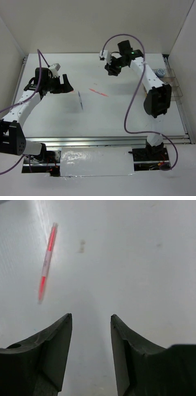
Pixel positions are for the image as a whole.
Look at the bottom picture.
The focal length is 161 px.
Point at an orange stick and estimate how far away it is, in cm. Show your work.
Pixel: (47, 261)
Opposite edges: (38, 303), (55, 223)
Apparent size = √((55 − 38)² + (303 − 223)²) = 82 px
True size ≈ 15.6 cm
Distance = focal length × true size / apparent size = 161 × 15.6 / 82 = 30.6 cm
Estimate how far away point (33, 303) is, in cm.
30.9
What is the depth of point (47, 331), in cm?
10.0
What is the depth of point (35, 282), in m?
0.305
